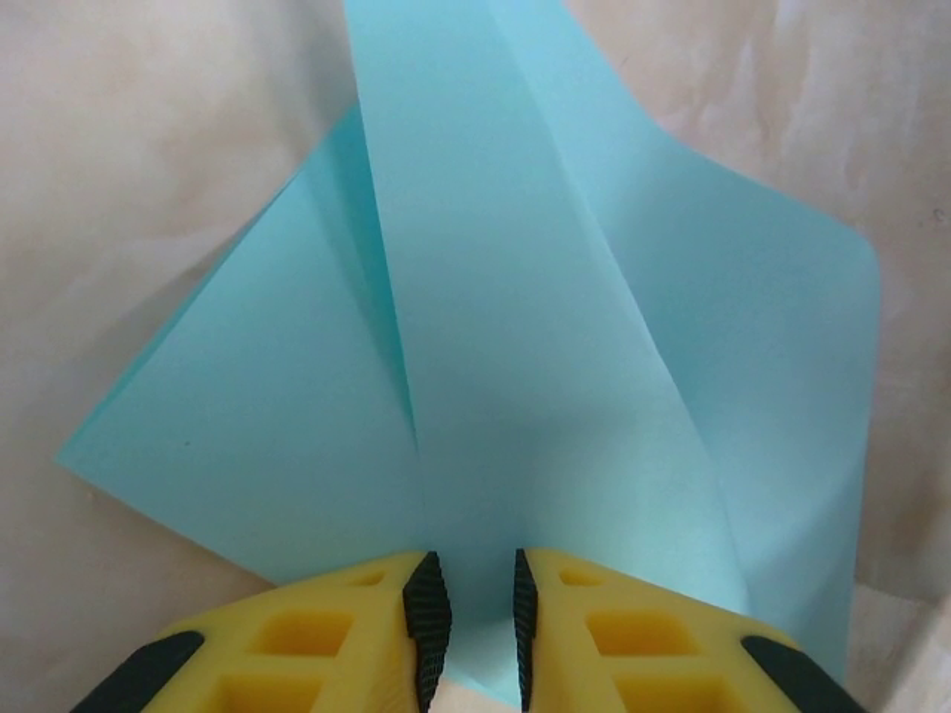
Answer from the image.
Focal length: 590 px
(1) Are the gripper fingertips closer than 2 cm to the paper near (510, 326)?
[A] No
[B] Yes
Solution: A
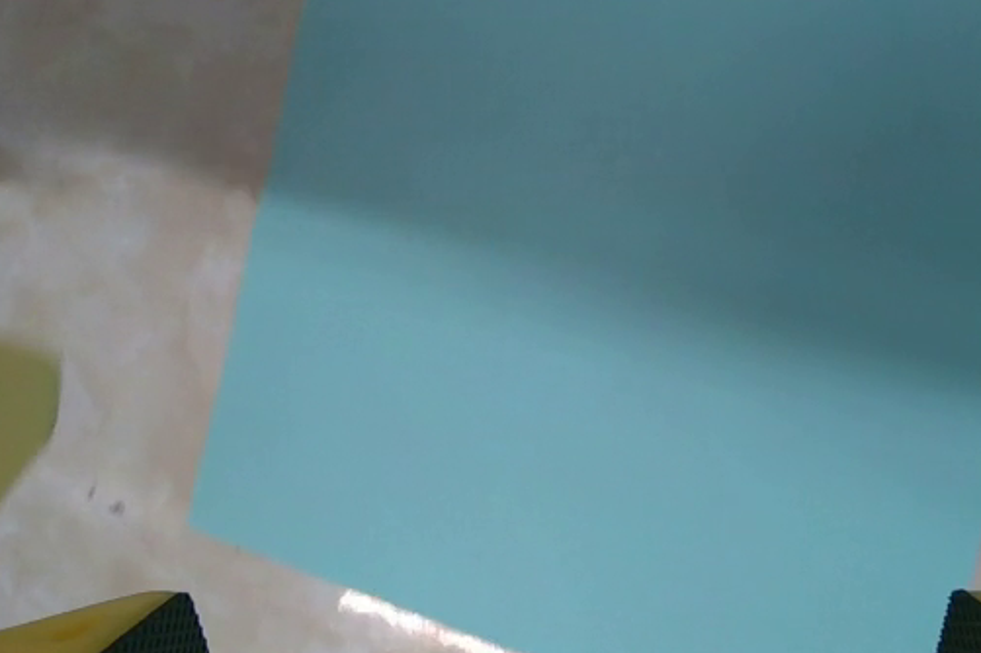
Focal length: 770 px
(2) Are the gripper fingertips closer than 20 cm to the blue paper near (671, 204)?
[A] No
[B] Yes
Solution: B
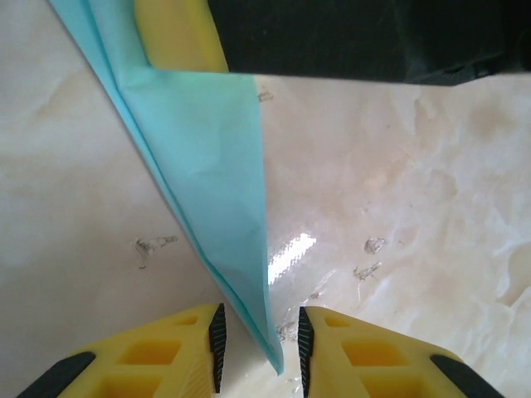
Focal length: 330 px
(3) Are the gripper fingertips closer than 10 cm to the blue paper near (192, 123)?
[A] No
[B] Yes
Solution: B
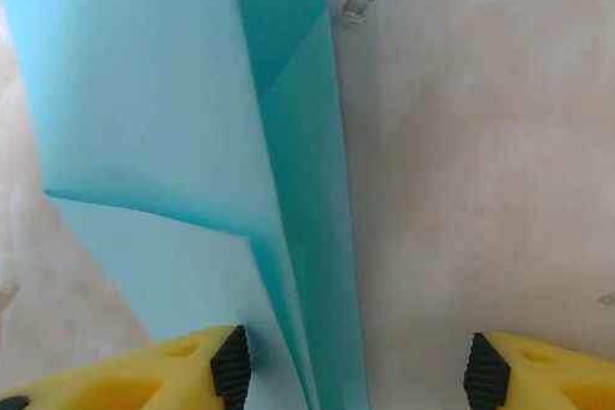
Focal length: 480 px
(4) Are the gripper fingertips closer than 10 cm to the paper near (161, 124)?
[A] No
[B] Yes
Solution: B
